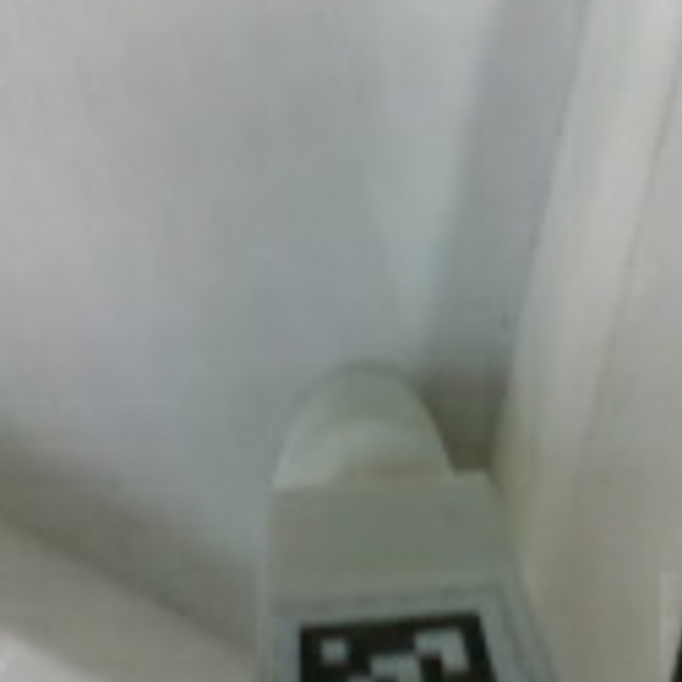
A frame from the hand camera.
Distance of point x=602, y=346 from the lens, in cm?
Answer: 12.4 cm
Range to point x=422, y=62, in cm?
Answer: 14.4 cm
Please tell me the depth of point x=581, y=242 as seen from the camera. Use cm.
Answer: 12.5 cm
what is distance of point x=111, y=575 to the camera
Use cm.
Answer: 15.1 cm
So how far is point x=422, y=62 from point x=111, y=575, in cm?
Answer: 7.3 cm
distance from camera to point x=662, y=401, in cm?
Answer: 12.5 cm
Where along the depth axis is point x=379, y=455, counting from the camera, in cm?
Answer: 13.3 cm
